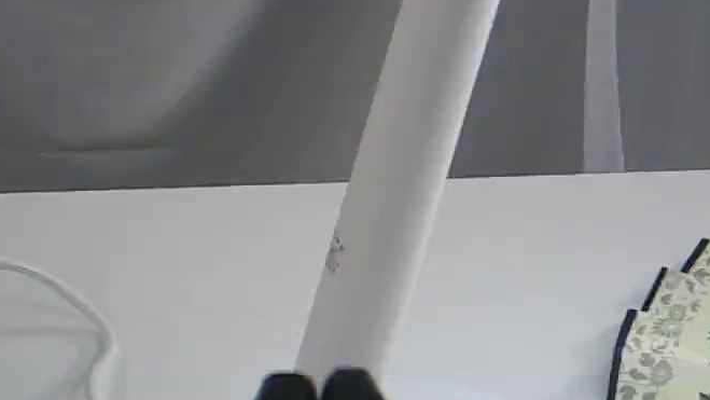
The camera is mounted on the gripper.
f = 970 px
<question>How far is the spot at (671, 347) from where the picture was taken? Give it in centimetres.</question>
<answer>Approximately 50.3cm.</answer>
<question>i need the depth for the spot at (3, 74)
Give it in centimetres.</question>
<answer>It's 142.9cm away.</answer>
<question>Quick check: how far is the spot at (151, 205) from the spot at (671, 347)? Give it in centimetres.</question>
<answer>35.6cm</answer>
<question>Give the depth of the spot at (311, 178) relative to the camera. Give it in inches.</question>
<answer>59.8in, roughly.</answer>
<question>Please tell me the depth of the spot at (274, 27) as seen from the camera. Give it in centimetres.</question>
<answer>About 143.6cm.</answer>
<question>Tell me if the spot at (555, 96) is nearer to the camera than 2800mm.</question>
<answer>Yes.</answer>
